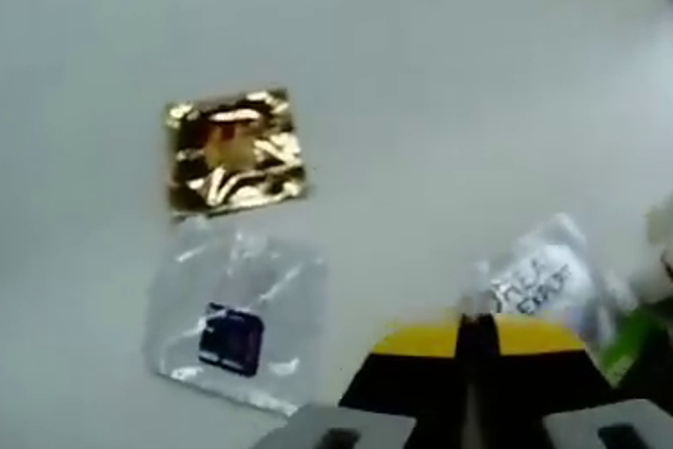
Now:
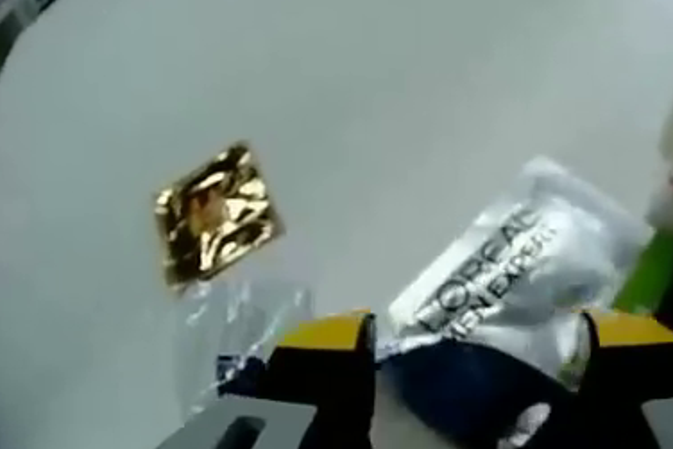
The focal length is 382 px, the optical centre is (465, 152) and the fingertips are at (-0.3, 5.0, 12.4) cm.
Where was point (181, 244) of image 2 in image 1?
[190, 168]
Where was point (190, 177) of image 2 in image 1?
[216, 102]
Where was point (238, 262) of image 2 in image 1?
[253, 210]
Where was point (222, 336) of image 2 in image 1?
[218, 283]
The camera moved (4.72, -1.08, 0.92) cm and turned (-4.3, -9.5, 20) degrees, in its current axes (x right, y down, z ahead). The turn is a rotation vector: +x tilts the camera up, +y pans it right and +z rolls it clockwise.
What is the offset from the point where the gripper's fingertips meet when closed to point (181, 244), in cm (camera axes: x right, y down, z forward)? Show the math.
Same point in image 1: (190, 168)
Lens distortion: too large to triangulate
Estimated depth ≈ 13.7 cm
Right of the camera ≈ -13.2 cm
Down from the camera ≈ 4.3 cm
Offset = (right, down, depth) − fingertips = (-13.2, 4.3, 13.7) − (-0.3, 5.0, 12.4) = (-12.9, -0.7, 1.3) cm
Is that point where the fingertips would close? no
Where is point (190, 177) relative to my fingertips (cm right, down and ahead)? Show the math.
Same point in image 1: (216, 102)
Lens distortion: too large to triangulate
Estimated depth ≈ 15.9 cm
Right of the camera ≈ -14.2 cm
Down from the camera ≈ 1.3 cm
Offset = (right, down, depth) − fingertips = (-14.2, 1.3, 15.9) − (-0.3, 5.0, 12.4) = (-13.9, -3.7, 3.5) cm
Is that point where the fingertips would close? no
